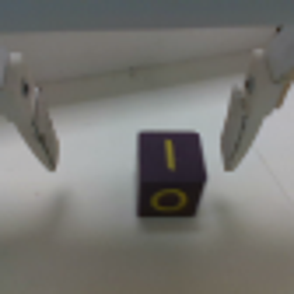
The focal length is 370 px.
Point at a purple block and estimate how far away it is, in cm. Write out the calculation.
Position in the image: (173, 166)
Endpoints: (171, 134), (171, 215)
Size in pixels = 215 - 134 = 81 px
Actual size ~ 4.3 cm
Distance = focal length * actual size / size in pixels = 370 * 4.3 / 81 = 19.6 cm
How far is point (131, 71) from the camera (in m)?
0.281
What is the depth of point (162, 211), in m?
0.198
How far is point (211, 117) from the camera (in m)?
0.255
